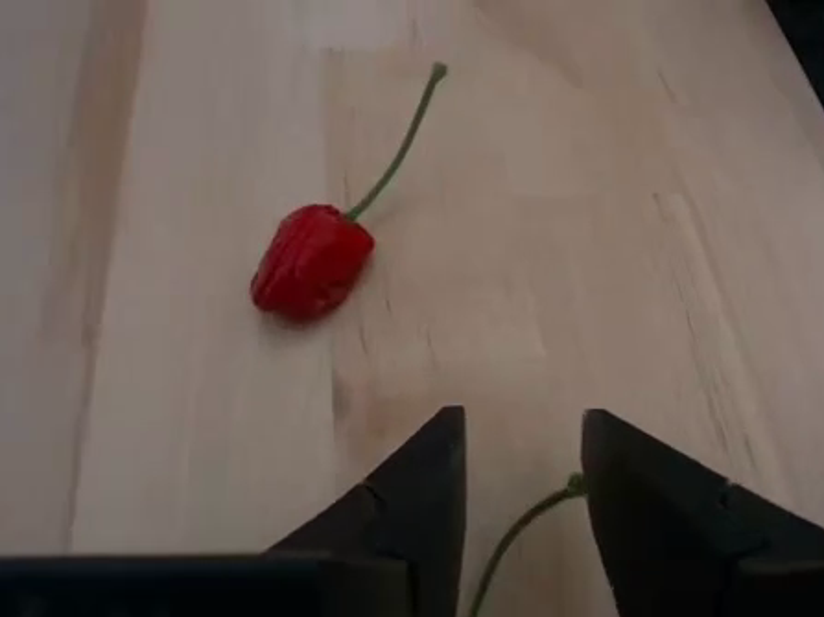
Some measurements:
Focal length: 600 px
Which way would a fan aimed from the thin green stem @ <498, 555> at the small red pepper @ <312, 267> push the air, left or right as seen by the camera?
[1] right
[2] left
[2] left
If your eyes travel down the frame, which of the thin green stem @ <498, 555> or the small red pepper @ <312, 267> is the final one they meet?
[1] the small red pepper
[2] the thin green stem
[2] the thin green stem
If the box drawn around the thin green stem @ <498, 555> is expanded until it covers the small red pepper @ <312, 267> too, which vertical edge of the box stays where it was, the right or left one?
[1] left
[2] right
[2] right
